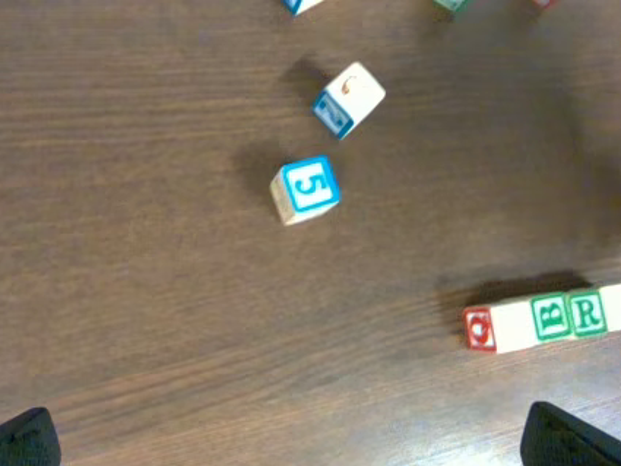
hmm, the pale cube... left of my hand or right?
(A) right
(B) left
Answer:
A
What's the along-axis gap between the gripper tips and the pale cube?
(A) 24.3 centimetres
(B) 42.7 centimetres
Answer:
A
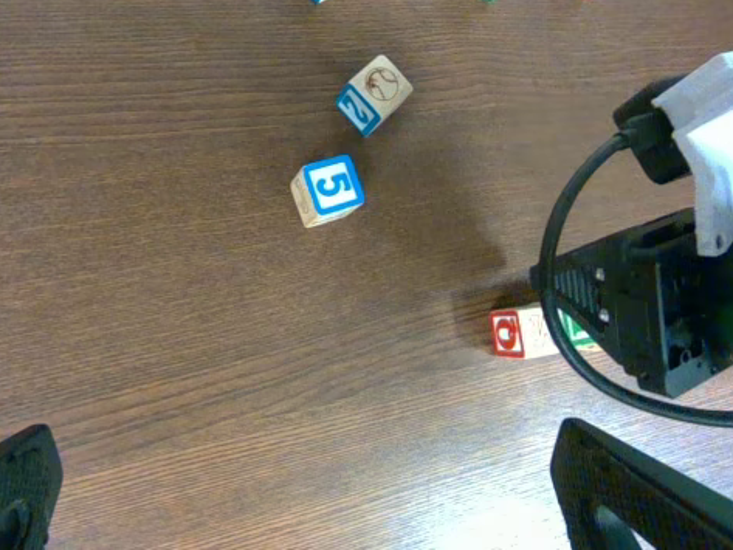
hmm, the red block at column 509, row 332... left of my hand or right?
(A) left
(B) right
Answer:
B
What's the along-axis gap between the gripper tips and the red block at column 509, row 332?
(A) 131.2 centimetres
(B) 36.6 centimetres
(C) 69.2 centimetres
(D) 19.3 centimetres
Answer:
D
